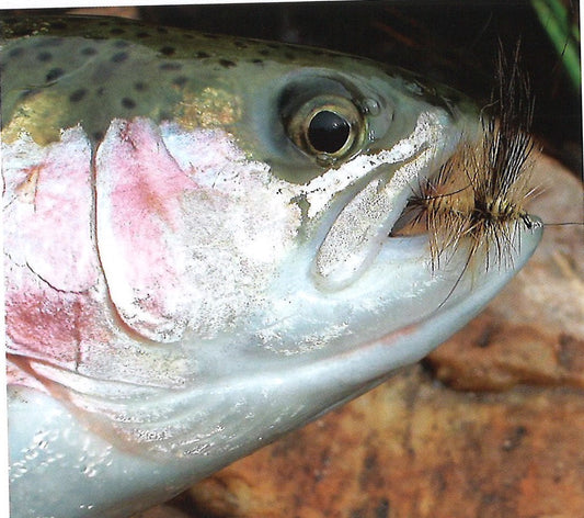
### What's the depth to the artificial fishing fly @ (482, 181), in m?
That's 0.145 m.

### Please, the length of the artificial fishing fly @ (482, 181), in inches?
Estimated 1.2 in.

